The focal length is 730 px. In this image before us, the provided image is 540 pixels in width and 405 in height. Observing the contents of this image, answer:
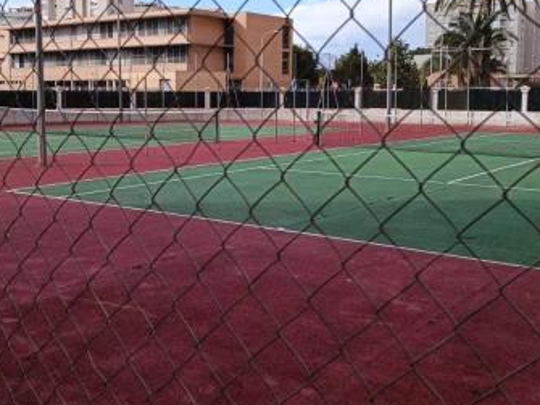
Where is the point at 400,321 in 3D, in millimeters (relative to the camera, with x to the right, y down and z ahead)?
(910, 833, 5264)

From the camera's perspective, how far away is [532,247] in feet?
26.1

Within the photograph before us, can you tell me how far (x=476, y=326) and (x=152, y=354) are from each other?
2234 mm

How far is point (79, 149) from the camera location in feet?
67.2

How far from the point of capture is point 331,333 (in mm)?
4874

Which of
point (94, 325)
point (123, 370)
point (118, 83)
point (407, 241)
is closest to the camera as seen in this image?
point (118, 83)

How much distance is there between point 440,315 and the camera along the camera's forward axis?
540 cm

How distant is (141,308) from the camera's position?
5.34 m

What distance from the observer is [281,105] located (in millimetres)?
2479

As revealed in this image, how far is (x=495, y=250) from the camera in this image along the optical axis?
7.83 meters

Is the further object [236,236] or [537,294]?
[236,236]

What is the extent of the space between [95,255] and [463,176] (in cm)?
856

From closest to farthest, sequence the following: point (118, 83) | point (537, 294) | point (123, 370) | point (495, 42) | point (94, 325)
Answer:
point (495, 42), point (118, 83), point (123, 370), point (94, 325), point (537, 294)

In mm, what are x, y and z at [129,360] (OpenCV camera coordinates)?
(-819, 918, 4253)

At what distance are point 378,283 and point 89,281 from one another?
7.98 feet

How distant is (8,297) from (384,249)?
3.77 m

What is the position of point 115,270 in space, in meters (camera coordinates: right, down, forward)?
(-1.39, 0.61, 6.49)

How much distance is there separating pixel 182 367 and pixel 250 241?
149 inches

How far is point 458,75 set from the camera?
1685 mm

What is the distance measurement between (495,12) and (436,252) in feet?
20.7

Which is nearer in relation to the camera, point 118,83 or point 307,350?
point 118,83

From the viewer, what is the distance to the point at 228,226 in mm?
8982
